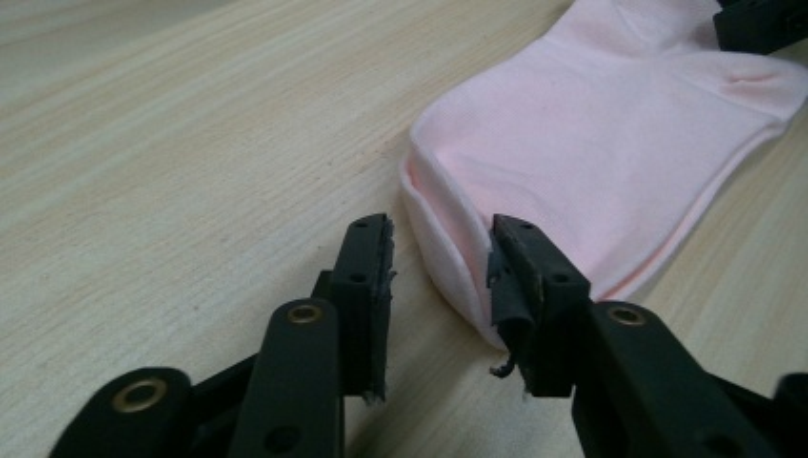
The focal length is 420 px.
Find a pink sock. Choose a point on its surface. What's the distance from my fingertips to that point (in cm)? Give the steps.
Where the fingertips would meet: pixel (439, 256), depth ≈ 11.4 cm
Pink sock: pixel (589, 140), depth ≈ 13.7 cm
Forward = object depth − fingertip depth = 13.7 − 11.4 = 2.3 cm
Right of the fingertips ≈ 5.2 cm
Down from the fingertips ≈ -3.7 cm
Straight-line distance = √(forward² + right² + down²) = √(2.3² + 5.2² + (-3.7)²) = 6.8 cm
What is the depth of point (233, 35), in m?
0.147
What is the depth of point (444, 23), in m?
0.169
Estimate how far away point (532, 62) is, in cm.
15.4
